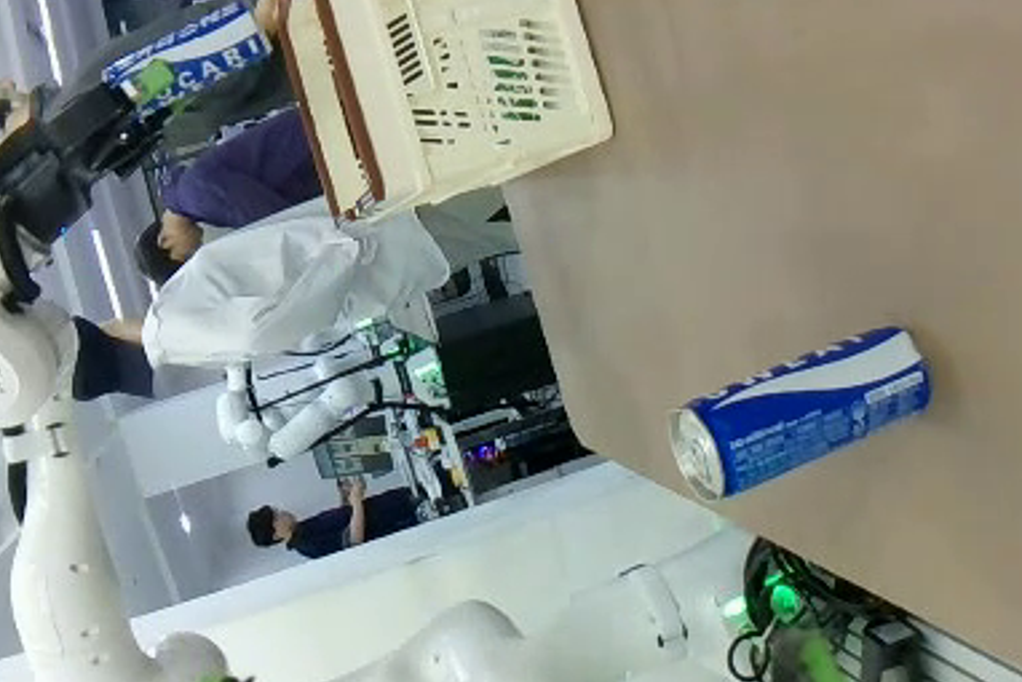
Q1. To reach the can near (828, 399), does the basket near (434, 38) need to go left or right, judging by the image?
A1. right

Q2. Check this for me: is the can near (828, 399) wider than 10 centimeters?
A2. no

Q3. Image-space vertical direction needed to move the basket near (434, 38) onto the can near (828, 399): up or down?
A3. down

Q4. depth check: moving the basket near (434, 38) to the can near (828, 399), does it go closer to the camera or farther from it?
A4. closer

